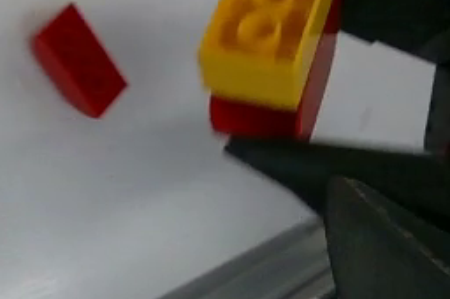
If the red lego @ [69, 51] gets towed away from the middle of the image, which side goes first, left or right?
Left

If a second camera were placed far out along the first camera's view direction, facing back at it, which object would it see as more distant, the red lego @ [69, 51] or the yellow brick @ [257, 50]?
The yellow brick

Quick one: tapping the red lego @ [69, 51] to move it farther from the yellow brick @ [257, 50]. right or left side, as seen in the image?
Right

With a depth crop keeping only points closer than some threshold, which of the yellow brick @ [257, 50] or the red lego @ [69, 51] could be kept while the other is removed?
The yellow brick

